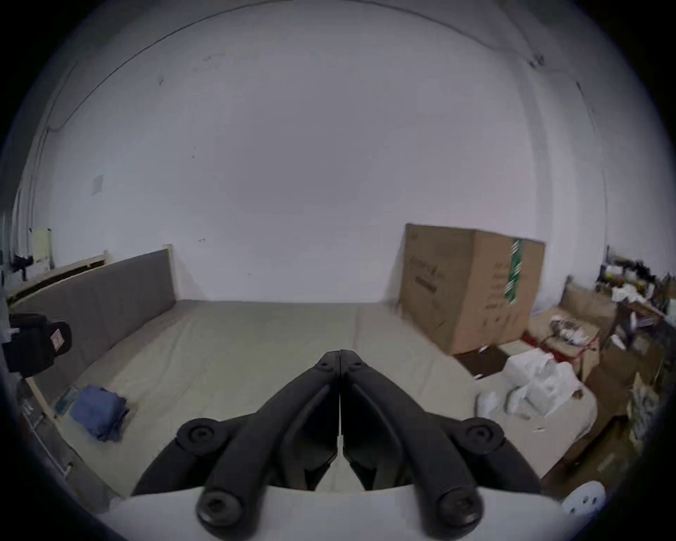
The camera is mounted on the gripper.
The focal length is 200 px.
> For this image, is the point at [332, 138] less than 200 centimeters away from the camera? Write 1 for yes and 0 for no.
1
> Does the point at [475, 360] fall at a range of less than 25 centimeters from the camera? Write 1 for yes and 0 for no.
0
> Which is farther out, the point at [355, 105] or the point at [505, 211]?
The point at [505, 211]
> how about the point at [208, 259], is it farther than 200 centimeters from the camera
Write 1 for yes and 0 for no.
0
